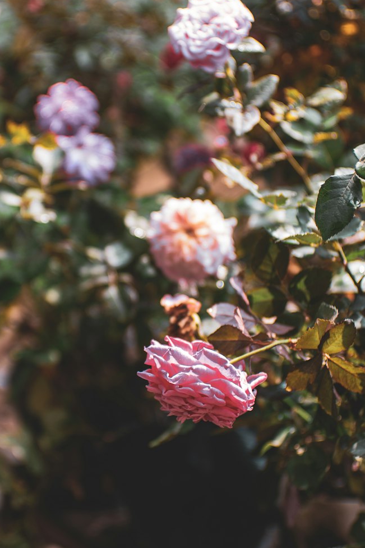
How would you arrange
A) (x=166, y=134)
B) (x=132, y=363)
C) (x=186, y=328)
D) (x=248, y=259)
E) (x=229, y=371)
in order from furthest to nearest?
(x=166, y=134) > (x=132, y=363) > (x=248, y=259) > (x=186, y=328) > (x=229, y=371)

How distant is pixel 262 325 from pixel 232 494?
0.34 m

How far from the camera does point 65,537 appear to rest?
3.44 feet

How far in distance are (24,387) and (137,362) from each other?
29cm

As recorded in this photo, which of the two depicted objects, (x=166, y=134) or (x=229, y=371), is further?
(x=166, y=134)

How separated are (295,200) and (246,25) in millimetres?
181

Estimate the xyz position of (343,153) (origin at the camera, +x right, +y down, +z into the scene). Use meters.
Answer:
(0.21, -0.15, 0.87)

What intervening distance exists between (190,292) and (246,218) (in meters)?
0.12

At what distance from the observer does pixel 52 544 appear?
1.09m

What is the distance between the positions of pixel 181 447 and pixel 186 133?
0.93 meters

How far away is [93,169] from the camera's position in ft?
2.85

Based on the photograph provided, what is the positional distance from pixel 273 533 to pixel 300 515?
19 cm

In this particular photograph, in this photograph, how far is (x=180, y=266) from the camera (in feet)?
2.28

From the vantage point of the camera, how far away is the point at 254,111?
0.71 meters

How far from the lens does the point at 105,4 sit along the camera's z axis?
4.56 ft

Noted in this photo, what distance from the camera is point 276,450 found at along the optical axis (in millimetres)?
758

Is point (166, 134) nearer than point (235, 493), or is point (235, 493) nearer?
point (235, 493)

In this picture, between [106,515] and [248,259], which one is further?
[106,515]

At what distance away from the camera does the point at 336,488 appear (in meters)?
0.78

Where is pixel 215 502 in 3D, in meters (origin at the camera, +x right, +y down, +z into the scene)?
(0.04, 0.29, 0.86)

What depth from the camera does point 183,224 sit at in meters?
0.69

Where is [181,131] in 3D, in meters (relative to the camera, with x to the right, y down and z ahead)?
(0.00, -0.34, 1.61)

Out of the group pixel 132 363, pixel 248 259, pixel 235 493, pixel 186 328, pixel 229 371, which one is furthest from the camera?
pixel 132 363
